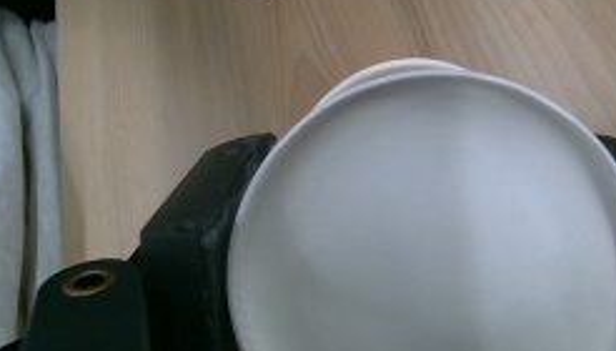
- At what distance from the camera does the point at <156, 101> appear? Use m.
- I'd say 0.275 m.
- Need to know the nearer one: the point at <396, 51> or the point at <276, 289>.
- The point at <276, 289> is nearer the lens.
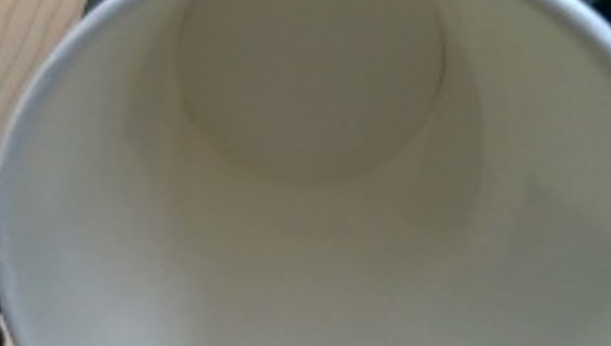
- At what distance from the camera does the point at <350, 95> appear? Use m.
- I'd say 0.129 m.
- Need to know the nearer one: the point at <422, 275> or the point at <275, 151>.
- The point at <422, 275> is nearer the lens.
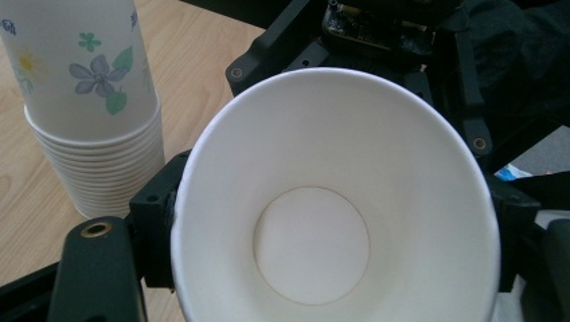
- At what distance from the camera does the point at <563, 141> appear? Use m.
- I'd say 1.751 m.
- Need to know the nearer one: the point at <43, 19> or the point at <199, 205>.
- The point at <199, 205> is nearer the lens.
